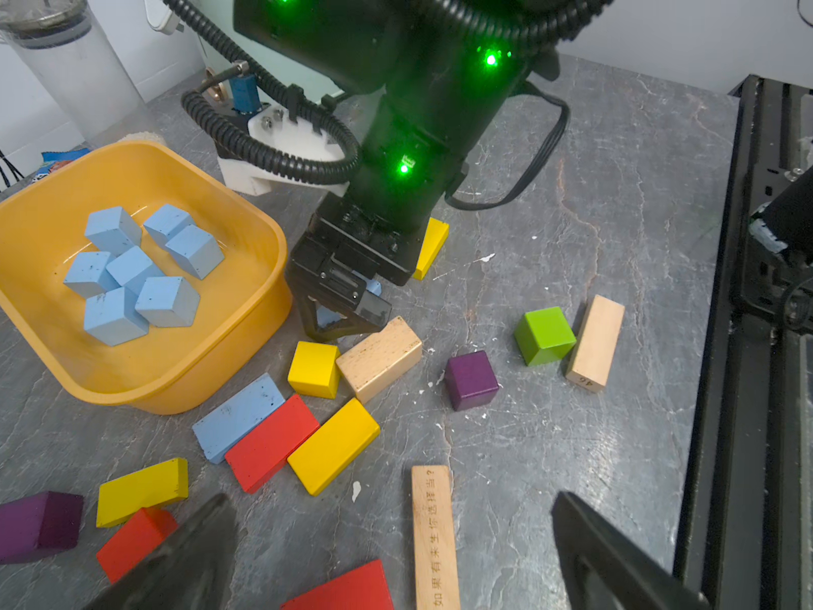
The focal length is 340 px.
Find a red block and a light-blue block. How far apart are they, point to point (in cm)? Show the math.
Red block: at (258, 456), depth ≈ 23.0 cm
Light-blue block: at (238, 416), depth ≈ 24.4 cm
Difference across the image ≈ 2.9 cm
Depth difference = 24.4 - 23.0 = 1.4 cm
Total distance = √(difference across the image² + depth difference²) = √(2.9² + 1.4²) = 3.2 cm
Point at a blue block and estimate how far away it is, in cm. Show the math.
Pixel: (89, 278)
Edges: (64, 279), (107, 271)
Apparent size = √((107 - 64)² + (279 - 271)²) = 44 px
Physical size ≈ 3.5 cm
Depth = focal length · physical size / apparent size = 340 · 3.5 / 44 = 27.0 cm
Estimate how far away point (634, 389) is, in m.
0.264
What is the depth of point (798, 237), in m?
0.300
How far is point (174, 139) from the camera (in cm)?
43.6
